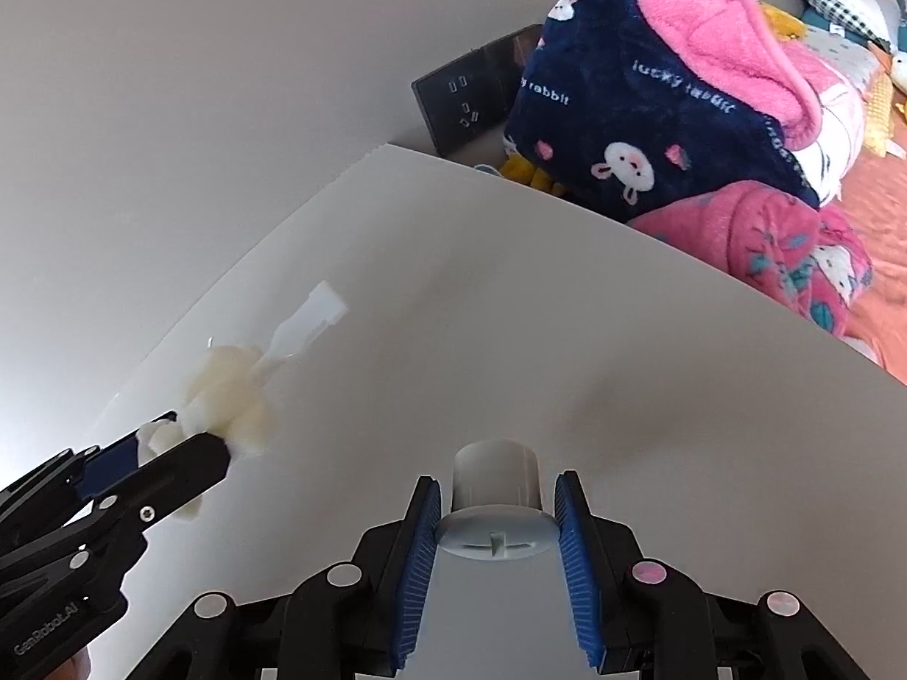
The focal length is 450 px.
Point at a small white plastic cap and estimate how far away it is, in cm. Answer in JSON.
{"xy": [495, 520], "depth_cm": 10.3}
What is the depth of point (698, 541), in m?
0.14
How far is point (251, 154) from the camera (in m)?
0.27
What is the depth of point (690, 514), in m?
0.15
